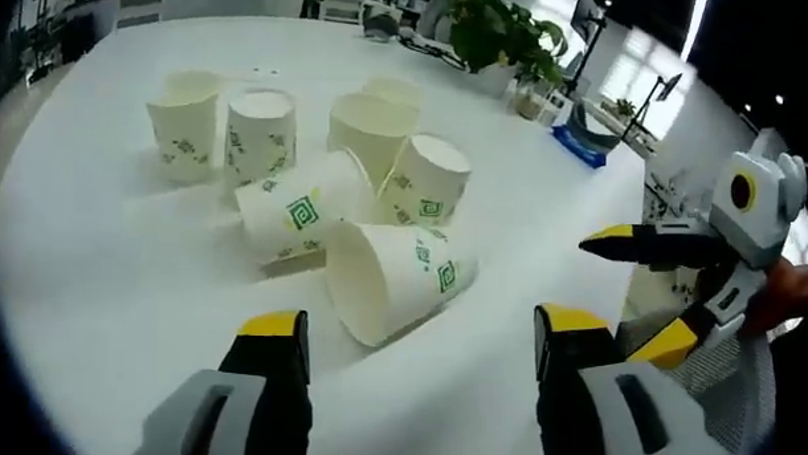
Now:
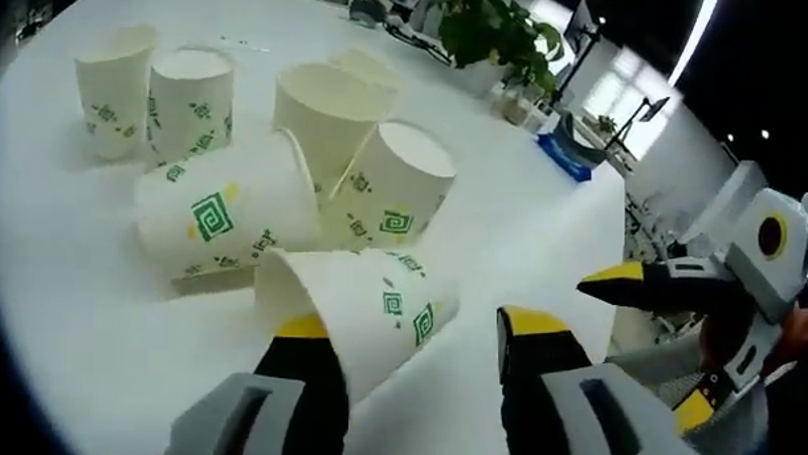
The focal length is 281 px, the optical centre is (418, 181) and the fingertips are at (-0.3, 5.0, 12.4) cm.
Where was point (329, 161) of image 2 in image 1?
[376, 167]
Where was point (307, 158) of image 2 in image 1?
[365, 167]
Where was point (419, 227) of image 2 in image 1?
[448, 210]
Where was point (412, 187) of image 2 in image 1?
[440, 181]
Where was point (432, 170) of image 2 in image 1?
[453, 167]
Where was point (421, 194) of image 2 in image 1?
[447, 186]
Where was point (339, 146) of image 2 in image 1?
[383, 156]
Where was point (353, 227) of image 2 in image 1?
[398, 215]
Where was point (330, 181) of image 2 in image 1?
[378, 182]
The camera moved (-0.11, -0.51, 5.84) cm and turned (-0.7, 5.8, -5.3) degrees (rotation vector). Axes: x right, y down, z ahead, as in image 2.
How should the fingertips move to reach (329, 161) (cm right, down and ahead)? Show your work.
In image 1: (376, 167)
Lens distortion: too large to triangulate
Depth ≈ 16.5 cm
Right of the camera ≈ -5.5 cm
Down from the camera ≈ -1.2 cm
Offset = (right, down, depth) - fingertips = (-5.5, -1.2, 16.5) - (-0.3, 5.0, 12.4) = (-5.2, -6.2, 4.1) cm
Would closing now pinch that exact spot? no
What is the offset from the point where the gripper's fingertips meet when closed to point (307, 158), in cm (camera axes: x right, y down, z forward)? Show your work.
In image 1: (365, 167)
Lens distortion: too large to triangulate
Depth ≈ 16.0 cm
Right of the camera ≈ -6.7 cm
Down from the camera ≈ -1.4 cm
Offset = (right, down, depth) - fingertips = (-6.7, -1.4, 16.0) - (-0.3, 5.0, 12.4) = (-6.4, -6.4, 3.6) cm
Would closing now pinch that exact spot? no
